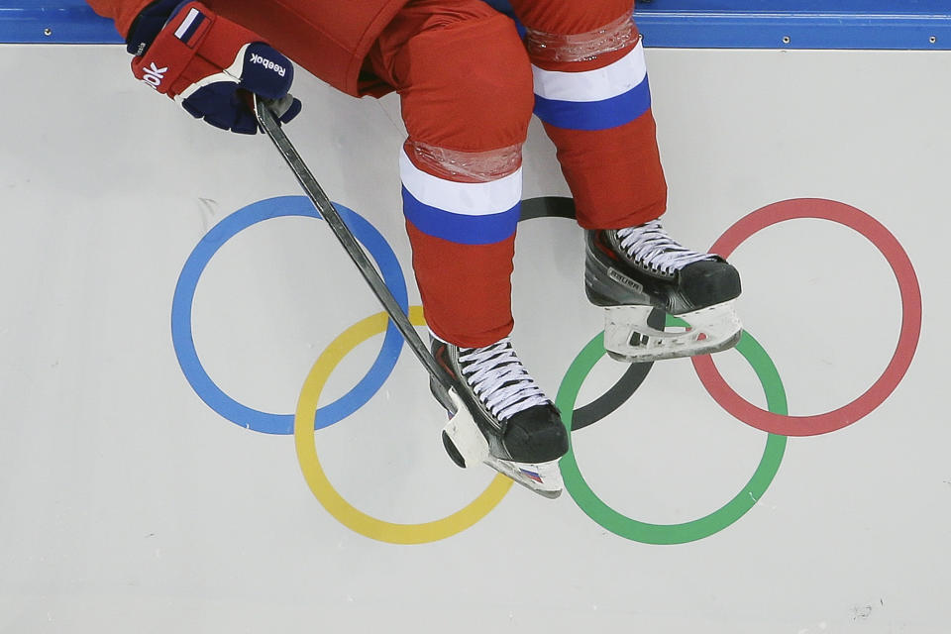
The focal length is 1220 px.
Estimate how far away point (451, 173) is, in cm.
205.2
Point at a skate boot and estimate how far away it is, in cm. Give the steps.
Position in the image: (502, 416)
Edge pixels: (437, 339), (556, 495)
Span in the image = √((556 - 437)² + (495 - 339)²) = 196 px
True span ≈ 35.2 cm
Distance from the camera = focal length · true span / span in the image = 1220 · 35.2 / 196 = 219.1 cm
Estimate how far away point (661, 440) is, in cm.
254.8
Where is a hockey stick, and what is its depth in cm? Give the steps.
Position in the image: (443, 383)
Edge pixels: (253, 95), (547, 496)
Span in the image = √((547 - 253)² + (496 - 95)²) = 497 px
True span ≈ 91.4 cm
Distance from the camera = focal length · true span / span in the image = 1220 · 91.4 / 497 = 224.4 cm
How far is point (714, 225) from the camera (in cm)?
247.2
